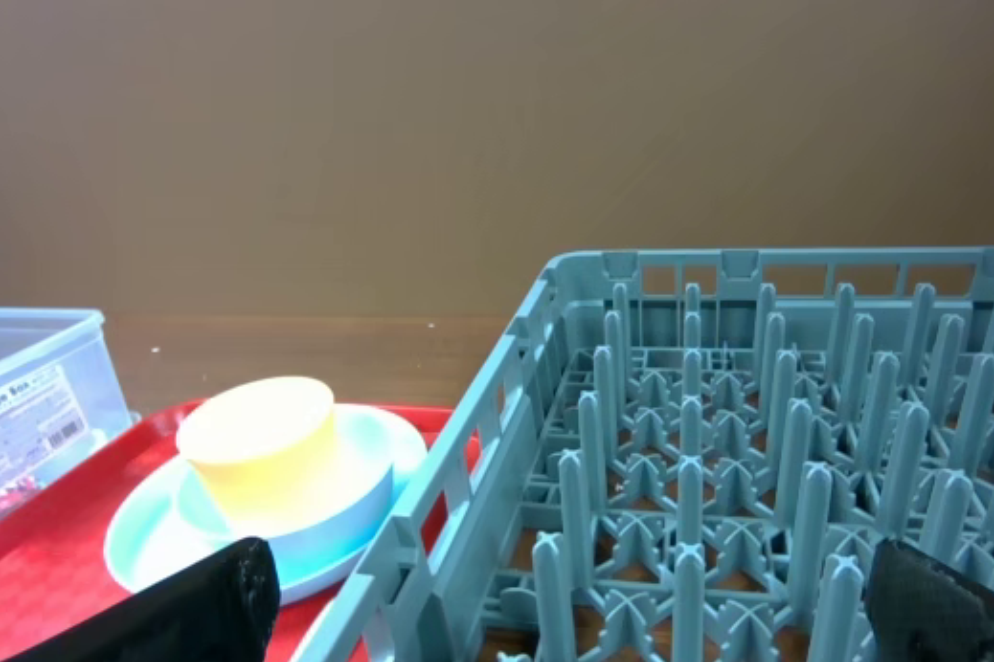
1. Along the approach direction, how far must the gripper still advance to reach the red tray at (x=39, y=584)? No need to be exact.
19 cm.
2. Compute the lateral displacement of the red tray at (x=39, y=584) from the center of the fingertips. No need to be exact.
Left 31 cm.
